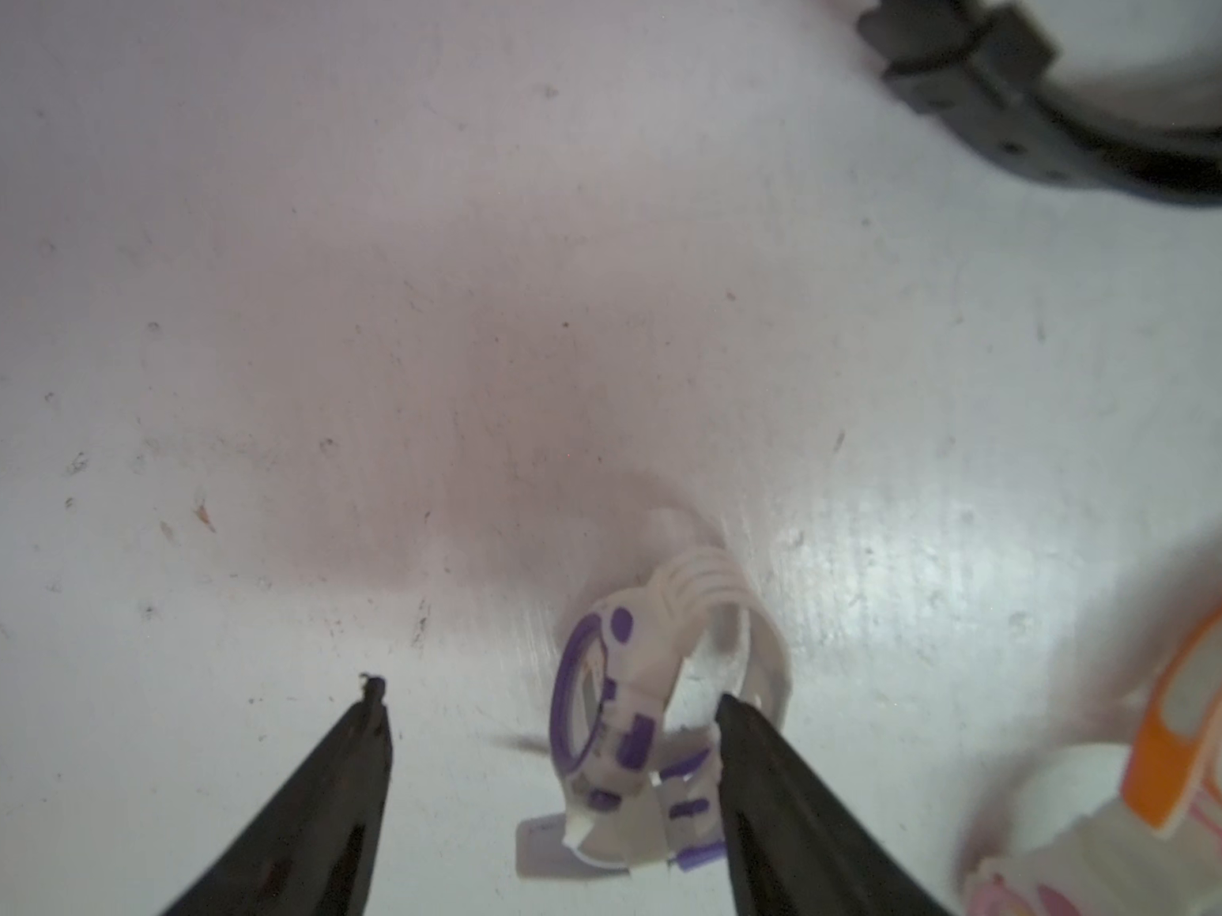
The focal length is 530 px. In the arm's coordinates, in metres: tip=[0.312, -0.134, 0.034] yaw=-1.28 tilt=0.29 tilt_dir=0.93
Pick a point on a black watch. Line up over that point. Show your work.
Black watch: pixel (968, 54)
Where the gripper would land: (561, 668)
Gap right in the image ≈ 0.052 m
Gap up in the image ≈ 0.097 m
Image right, in the arm's axes = (cos(yaw), sin(yaw)) = (cos(-1.28), sin(-1.28)) = (0.287, -0.958)
Image up, in the arm's axes = (-sin(yaw), cos(yaw)) = (0.958, 0.287)
Move = gap right * image right + gap up * image up = 0.052 * (0.287, -0.958) + 0.097 * (0.958, 0.287) = (0.108, -0.022) m
New position = tip + move = (0.312, -0.134) + (0.108, -0.022) = (0.420, -0.156) m
Distance to move = sqrt(0.108^2 + (-0.022)^2) = 0.110 m
Already lined up (within 0.02 m)? 0.110 >= 0.02, so no
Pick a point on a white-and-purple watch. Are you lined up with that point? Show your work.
White-and-purple watch: pixel (636, 775)
Where the gripper would land: (561, 668)
Gap right in the image ≈ 0.016 m
Gap up in the image ≈ 0.001 m
Image right, in the arm's axes = (cos(yaw), sin(yaw)) = (cos(-1.28), sin(-1.28)) = (0.287, -0.958)
Image up, in the arm's axes = (-sin(yaw), cos(yaw)) = (0.958, 0.287)
Move = gap right * image right + gap up * image up = 0.016 * (0.287, -0.958) + 0.001 * (0.958, 0.287) = (0.006, -0.015) m
New position = tip + move = (0.312, -0.134) + (0.006, -0.015) = (0.318, -0.149) m
Distance to move = sqrt(0.006^2 + (-0.015)^2) = 0.016 m
Lined up (within 0.02 m)? 0.016 < 0.02, so yes
